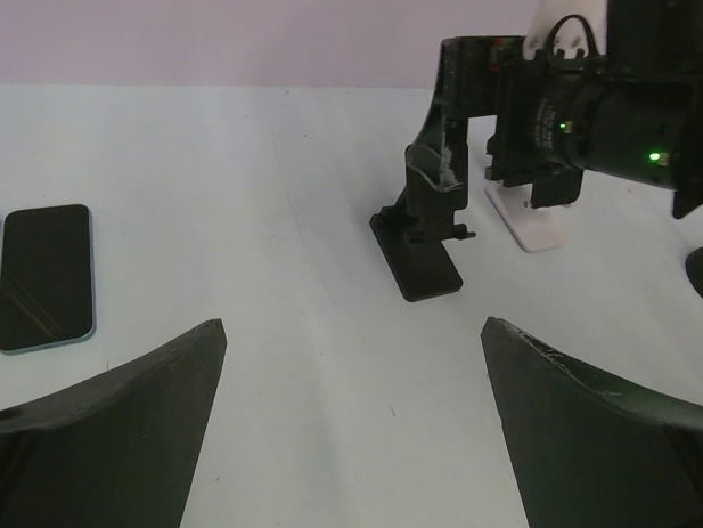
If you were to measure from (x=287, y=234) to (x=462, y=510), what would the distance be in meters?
0.303

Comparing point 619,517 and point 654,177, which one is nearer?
point 619,517

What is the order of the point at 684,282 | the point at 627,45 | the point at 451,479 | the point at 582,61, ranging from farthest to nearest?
the point at 684,282, the point at 451,479, the point at 582,61, the point at 627,45

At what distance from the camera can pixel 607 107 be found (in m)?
0.246

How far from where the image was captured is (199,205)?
0.475 m

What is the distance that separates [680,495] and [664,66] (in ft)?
0.723

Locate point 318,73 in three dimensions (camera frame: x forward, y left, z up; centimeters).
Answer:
(62.0, 4.6, 26.5)

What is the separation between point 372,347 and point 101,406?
0.351 meters

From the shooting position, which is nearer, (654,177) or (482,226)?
(654,177)

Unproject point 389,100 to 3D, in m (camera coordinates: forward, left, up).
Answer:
(0.651, -0.055, 0.239)

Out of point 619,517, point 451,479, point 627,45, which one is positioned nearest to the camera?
point 619,517

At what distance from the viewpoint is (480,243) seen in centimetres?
52.3

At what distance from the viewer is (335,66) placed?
61.8cm

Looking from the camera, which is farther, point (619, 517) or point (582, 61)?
point (582, 61)

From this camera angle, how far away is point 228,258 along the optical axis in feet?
1.457

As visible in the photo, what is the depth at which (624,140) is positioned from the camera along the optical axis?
23.8 cm

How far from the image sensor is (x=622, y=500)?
7.1 centimetres

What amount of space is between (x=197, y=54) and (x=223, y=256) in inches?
11.14

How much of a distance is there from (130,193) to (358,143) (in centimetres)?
28.0

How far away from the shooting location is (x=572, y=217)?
0.584 meters

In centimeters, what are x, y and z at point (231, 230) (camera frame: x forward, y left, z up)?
(46.4, 12.4, 3.4)

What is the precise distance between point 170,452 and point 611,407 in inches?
3.75

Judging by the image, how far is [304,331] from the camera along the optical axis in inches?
16.37
